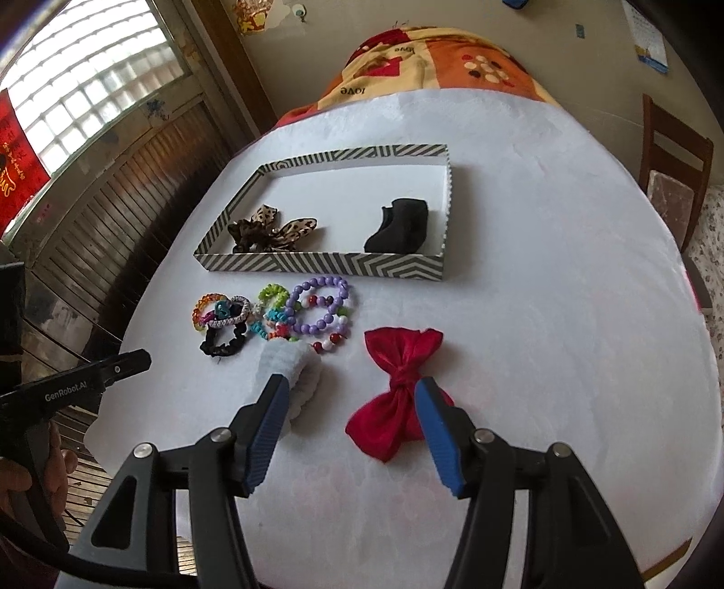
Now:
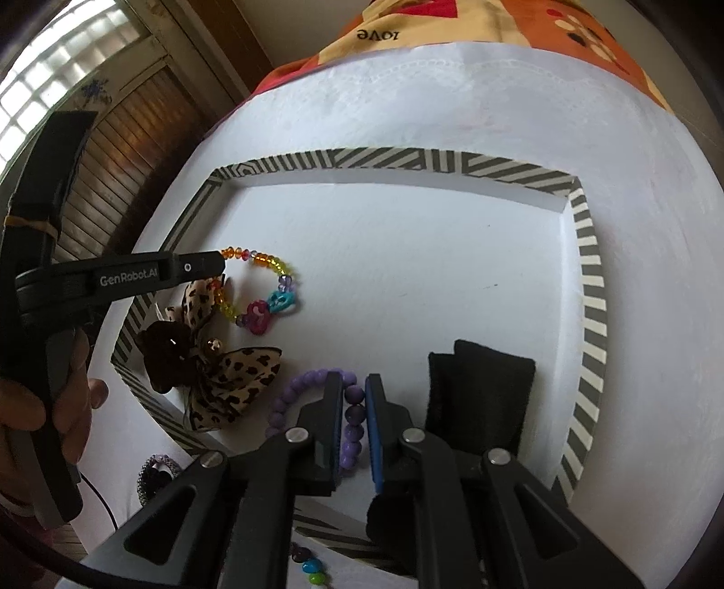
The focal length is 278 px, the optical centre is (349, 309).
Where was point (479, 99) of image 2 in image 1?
[406, 123]
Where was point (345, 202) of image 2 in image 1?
[339, 175]
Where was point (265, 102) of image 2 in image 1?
[286, 131]
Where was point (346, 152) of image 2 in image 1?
[339, 152]
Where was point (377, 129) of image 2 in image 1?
[353, 143]
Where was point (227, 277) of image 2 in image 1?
[278, 211]
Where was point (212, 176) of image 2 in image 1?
[259, 168]
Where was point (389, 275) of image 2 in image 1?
[362, 194]
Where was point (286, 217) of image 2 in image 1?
[308, 184]
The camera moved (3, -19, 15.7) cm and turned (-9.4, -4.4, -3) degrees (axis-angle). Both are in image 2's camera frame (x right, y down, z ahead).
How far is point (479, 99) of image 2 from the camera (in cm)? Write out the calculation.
In image 1: (406, 123)
Lens distortion: too large to triangulate
Depth ≈ 17.2 cm
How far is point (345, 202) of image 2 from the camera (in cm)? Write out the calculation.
In image 1: (339, 175)
Lens distortion: too large to triangulate
Depth ≈ 20.4 cm
